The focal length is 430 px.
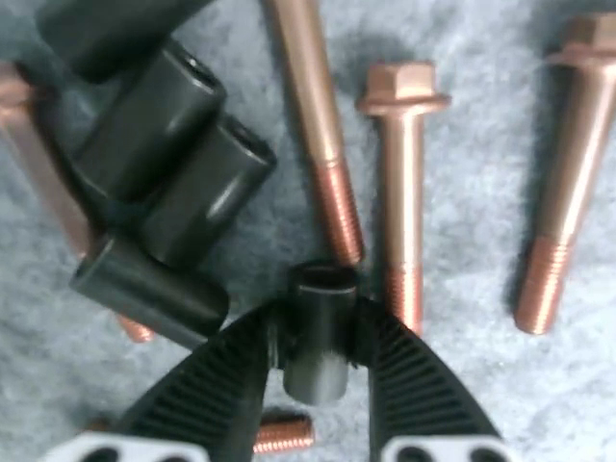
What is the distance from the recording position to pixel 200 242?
97 mm

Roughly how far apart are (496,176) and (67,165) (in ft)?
0.330

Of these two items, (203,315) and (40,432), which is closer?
(203,315)

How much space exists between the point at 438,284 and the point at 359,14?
6.7 centimetres

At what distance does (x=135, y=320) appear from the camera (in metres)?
0.099

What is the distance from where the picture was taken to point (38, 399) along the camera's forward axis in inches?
4.88

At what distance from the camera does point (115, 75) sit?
0.305 ft

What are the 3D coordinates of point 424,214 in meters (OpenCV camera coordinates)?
(0.026, -0.004, 0.105)

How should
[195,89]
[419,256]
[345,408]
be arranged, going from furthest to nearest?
[345,408] > [419,256] > [195,89]

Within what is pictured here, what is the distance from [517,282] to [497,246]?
0.037ft

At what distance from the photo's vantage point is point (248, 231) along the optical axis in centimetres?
10.7

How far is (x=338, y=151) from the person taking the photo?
9.7 cm

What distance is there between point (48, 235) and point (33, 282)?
0.048ft

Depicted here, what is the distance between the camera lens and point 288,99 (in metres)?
0.097

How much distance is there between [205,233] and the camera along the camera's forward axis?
96mm

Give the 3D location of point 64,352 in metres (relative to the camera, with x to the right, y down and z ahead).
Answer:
(-0.069, 0.033, 0.118)

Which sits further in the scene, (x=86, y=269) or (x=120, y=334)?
(x=120, y=334)
